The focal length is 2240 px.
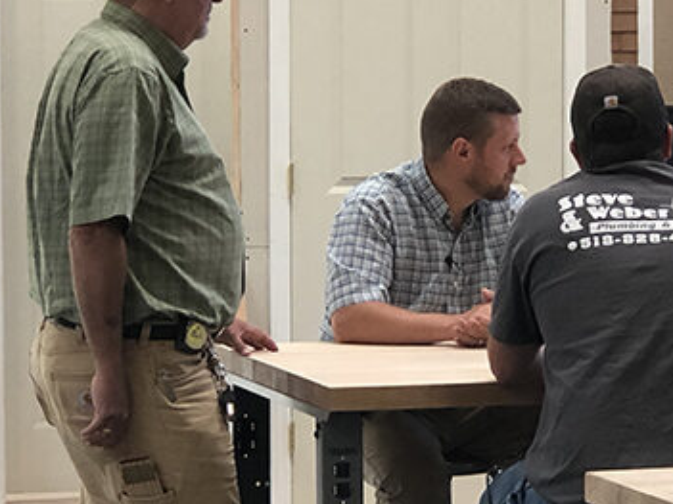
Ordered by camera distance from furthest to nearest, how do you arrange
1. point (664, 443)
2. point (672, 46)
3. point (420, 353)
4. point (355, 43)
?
point (672, 46)
point (355, 43)
point (420, 353)
point (664, 443)

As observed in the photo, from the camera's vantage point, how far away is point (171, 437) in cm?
401

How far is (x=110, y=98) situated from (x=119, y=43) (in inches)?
4.6

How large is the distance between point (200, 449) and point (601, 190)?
33.7 inches

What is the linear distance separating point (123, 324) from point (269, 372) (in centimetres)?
47

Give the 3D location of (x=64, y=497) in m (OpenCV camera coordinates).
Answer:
(-0.93, 0.84, 7.71)

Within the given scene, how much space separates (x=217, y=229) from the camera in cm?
404

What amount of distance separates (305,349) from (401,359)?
0.94 ft

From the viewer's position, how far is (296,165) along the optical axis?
21.4 ft

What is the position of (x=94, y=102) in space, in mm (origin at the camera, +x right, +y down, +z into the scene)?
(-413, -256, 3879)

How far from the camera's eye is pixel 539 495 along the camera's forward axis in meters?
3.97

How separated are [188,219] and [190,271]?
0.09 meters

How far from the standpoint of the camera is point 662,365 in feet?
12.5

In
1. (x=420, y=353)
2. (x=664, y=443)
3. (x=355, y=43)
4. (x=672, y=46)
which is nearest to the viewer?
(x=664, y=443)

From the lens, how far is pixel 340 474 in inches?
163

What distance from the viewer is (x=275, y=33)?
21.3ft

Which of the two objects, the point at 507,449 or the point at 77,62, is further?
the point at 507,449

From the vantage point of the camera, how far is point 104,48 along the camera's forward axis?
12.8 feet

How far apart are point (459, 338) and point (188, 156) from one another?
90 cm

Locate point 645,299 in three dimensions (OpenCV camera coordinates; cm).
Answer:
(53, 8, 383)

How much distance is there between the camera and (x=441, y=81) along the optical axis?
6.61 m

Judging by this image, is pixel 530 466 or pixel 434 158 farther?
pixel 434 158

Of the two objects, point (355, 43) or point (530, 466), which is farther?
point (355, 43)
